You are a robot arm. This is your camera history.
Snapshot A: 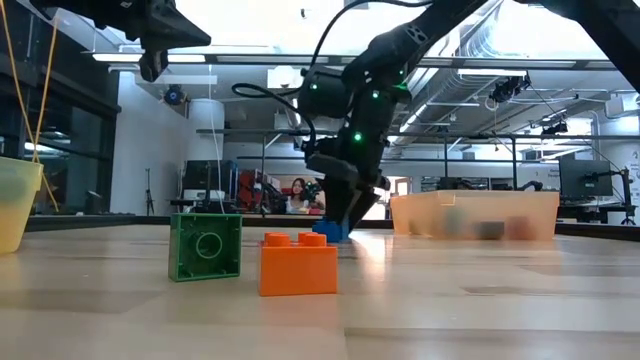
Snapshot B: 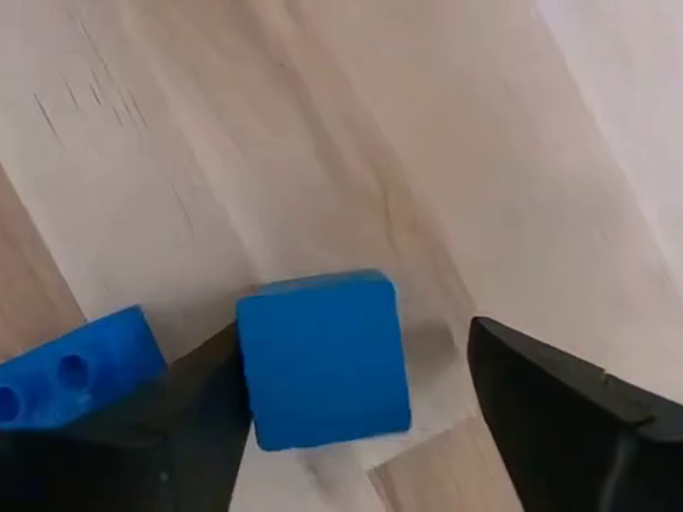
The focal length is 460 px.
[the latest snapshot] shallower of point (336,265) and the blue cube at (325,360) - the blue cube at (325,360)
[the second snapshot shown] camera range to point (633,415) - 64 mm
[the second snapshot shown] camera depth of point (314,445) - 88 mm
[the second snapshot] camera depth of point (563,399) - 73 mm
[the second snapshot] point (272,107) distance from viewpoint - 113 mm
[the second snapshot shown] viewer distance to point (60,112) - 112 mm
